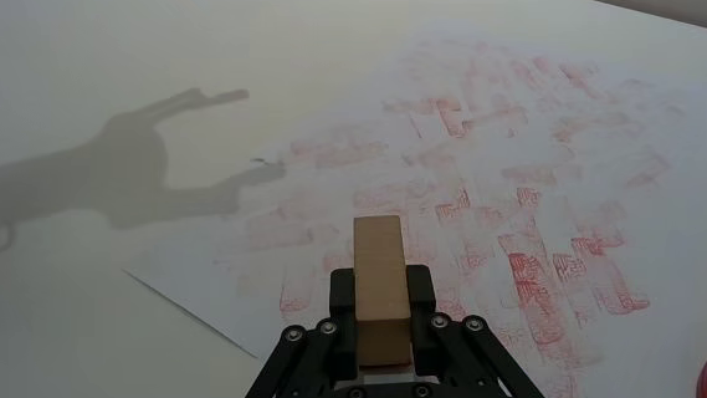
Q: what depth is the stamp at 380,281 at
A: about 16.3 cm
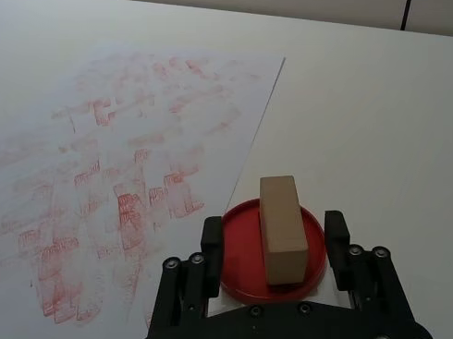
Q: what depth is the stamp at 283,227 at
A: about 17.1 cm
